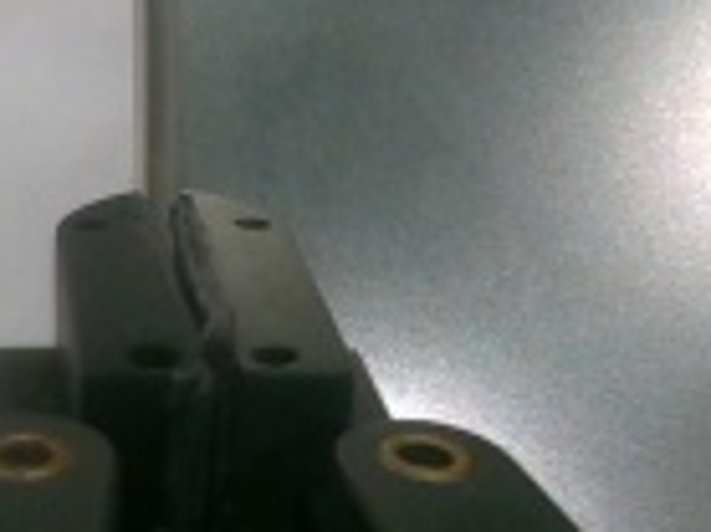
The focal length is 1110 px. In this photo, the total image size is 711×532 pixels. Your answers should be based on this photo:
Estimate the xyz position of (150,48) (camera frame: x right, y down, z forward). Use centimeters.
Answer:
(-3.0, -3.2, 16.4)

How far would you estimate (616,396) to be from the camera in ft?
0.519

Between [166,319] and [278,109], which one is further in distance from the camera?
[278,109]

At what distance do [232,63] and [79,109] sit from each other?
134 mm

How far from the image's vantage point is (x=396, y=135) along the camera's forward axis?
0.551ft

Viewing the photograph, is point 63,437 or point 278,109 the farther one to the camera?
point 278,109

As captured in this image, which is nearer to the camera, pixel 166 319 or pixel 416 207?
pixel 166 319

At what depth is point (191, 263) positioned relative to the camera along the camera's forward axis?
106 millimetres

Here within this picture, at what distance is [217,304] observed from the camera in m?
0.097

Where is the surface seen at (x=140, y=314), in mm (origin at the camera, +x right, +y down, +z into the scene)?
(-19, 4, 95)

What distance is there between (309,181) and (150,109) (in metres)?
0.025

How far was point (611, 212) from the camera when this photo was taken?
0.171m

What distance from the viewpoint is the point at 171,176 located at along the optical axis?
154 mm

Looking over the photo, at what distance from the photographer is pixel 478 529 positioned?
0.076 m

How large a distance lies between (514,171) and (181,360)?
0.299 ft

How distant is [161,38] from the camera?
16.5 cm

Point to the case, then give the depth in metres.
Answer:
(488, 161), 0.170 metres

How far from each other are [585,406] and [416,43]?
59 mm
